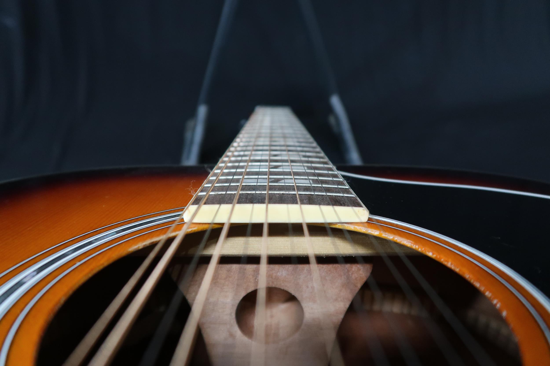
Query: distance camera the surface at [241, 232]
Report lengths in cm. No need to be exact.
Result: About 14 cm
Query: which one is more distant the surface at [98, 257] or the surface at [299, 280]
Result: The surface at [299, 280]
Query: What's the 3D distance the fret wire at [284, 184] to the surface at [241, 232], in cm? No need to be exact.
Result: About 3 cm
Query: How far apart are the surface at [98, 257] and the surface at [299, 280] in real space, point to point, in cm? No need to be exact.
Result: About 7 cm
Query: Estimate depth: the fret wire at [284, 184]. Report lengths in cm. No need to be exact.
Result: About 16 cm
